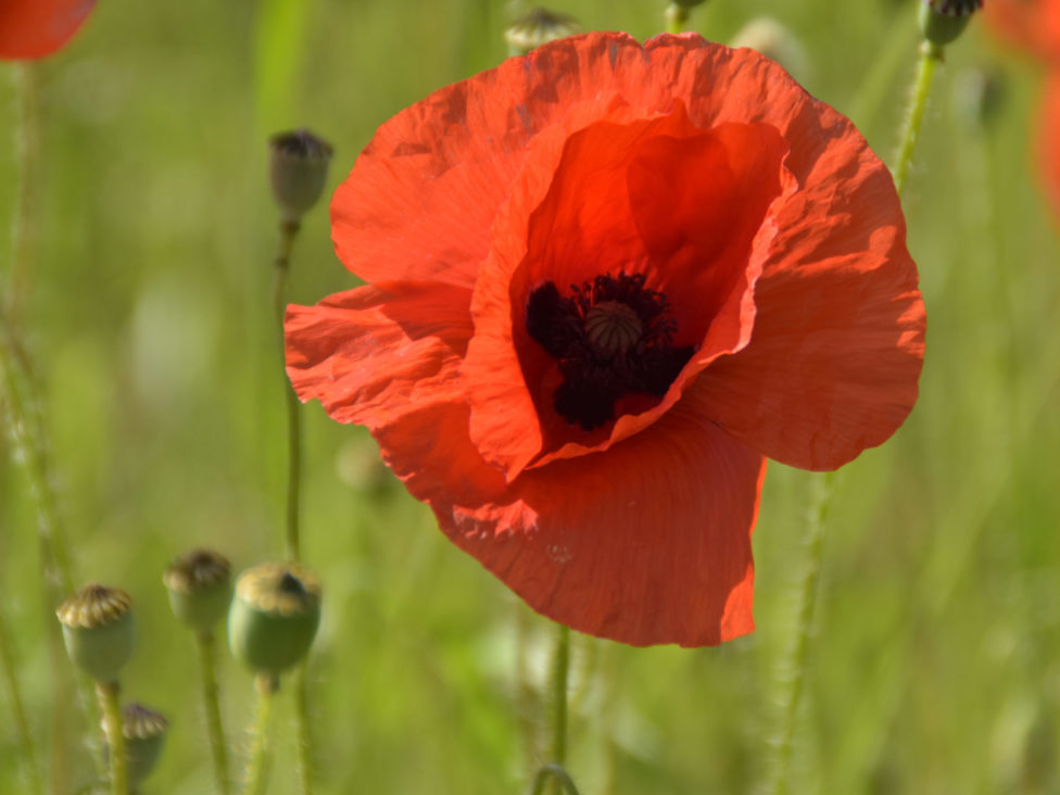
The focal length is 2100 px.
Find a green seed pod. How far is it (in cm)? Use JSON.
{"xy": [274, 616], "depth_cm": 24.5}
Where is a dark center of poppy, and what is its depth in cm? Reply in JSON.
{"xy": [605, 343], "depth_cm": 26.7}
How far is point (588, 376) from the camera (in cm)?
27.9
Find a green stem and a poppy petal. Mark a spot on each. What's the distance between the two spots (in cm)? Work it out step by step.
Green stem: pixel (290, 393), depth ≈ 27.4 cm
Poppy petal: pixel (604, 525), depth ≈ 23.7 cm
Gap in the image plane ≈ 4.3 cm
Depth gap = 27.4 - 23.7 = 3.7 cm
Distance = √(gap in the image plane² + depth gap²) = √(4.3² + 3.7²) = 5.7 cm
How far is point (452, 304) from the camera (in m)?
0.255
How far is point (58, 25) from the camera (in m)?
0.269
